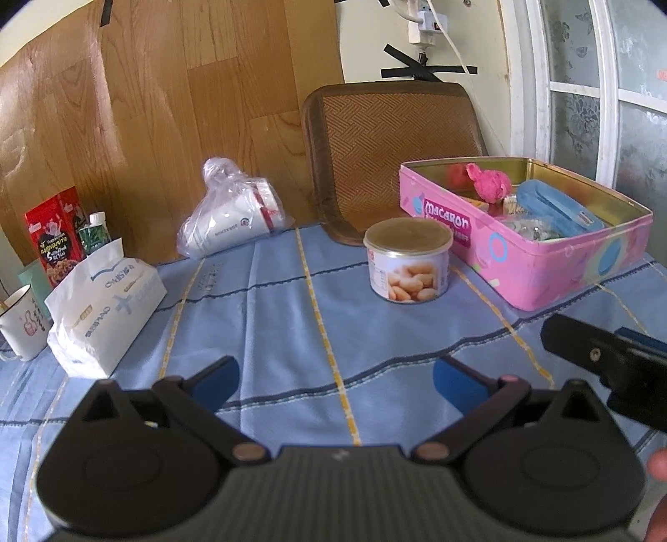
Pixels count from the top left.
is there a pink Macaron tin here Yes
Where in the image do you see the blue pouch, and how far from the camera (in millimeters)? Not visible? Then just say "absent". <559, 209>, 314 mm
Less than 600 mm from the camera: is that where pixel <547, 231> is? Yes
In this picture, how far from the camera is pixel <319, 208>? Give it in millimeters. Roughly 519 mm
